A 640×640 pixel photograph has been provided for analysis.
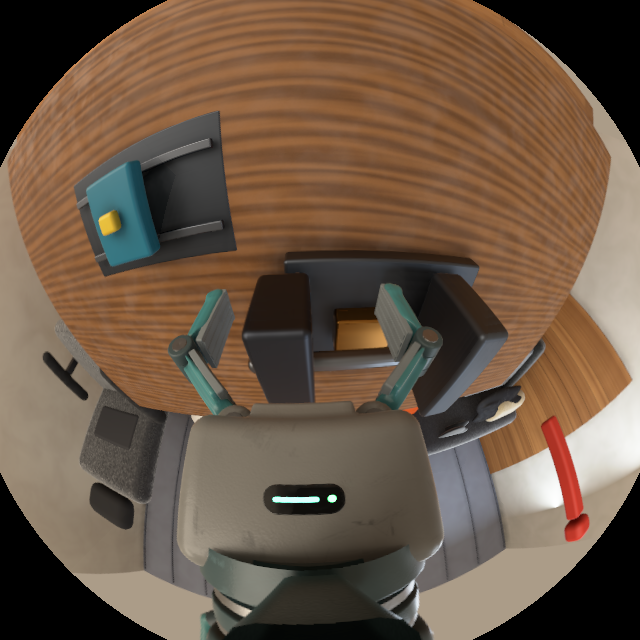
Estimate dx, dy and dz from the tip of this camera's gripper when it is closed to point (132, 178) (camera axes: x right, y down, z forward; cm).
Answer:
(-18.6, -13.6, -1.0)

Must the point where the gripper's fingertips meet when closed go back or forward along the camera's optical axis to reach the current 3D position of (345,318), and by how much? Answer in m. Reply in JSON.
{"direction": "forward", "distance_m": 0.130}

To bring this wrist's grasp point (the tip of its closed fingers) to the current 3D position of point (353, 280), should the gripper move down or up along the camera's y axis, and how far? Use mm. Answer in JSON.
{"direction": "up", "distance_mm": 35}

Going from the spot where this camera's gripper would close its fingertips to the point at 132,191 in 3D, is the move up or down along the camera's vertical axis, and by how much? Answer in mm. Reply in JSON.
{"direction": "up", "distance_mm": 123}

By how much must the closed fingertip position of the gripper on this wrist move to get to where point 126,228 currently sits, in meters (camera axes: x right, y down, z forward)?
(-0.212, -0.092, 0.022)

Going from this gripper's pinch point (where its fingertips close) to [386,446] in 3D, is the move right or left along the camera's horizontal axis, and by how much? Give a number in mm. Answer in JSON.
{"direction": "right", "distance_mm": 28}

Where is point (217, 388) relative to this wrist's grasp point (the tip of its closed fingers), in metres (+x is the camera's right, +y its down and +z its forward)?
(-0.029, 0.039, -0.062)

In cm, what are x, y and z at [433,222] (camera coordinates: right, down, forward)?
(14.9, -12.8, 23.3)

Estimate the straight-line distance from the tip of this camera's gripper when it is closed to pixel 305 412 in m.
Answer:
0.086

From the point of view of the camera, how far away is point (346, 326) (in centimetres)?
26.5

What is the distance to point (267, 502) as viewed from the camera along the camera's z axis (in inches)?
1.40

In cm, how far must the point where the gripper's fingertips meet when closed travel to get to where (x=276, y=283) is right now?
9.1

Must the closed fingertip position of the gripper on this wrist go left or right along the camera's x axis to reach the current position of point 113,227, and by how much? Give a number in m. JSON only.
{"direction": "left", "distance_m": 0.217}

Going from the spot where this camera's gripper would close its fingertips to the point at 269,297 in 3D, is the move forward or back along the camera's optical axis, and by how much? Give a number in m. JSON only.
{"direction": "forward", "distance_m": 0.062}

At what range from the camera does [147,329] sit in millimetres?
325

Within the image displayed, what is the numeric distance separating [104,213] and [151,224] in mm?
72

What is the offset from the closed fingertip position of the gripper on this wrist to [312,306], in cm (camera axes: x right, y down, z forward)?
(0.1, -0.5, 14.3)

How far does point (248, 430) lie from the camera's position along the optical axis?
0.164 feet

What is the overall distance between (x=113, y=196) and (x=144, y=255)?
8.6cm

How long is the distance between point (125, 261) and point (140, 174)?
0.362 ft
